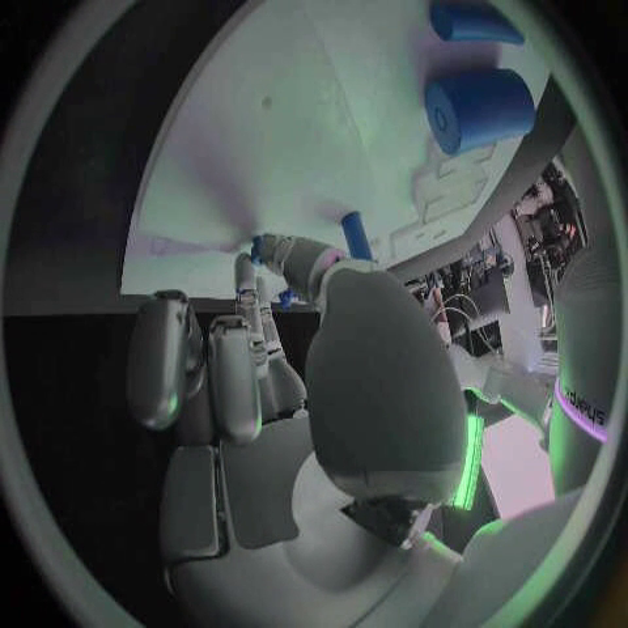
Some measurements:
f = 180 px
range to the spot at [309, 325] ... 0.654 m.
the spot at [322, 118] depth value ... 0.064 m.
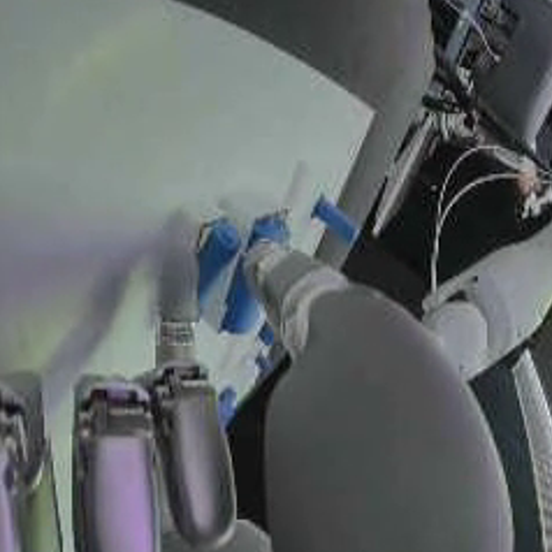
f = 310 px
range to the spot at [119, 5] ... 0.068 m.
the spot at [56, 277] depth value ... 0.087 m.
